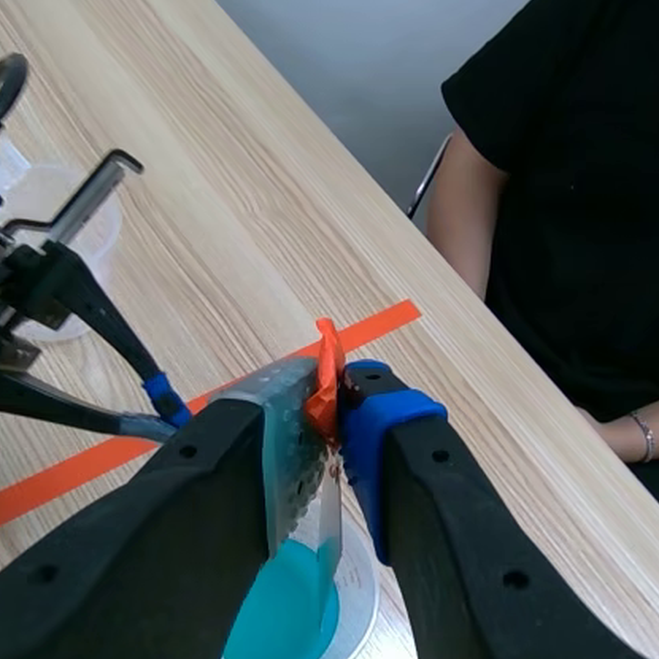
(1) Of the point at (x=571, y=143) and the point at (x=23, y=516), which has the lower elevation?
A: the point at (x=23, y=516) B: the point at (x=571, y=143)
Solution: A
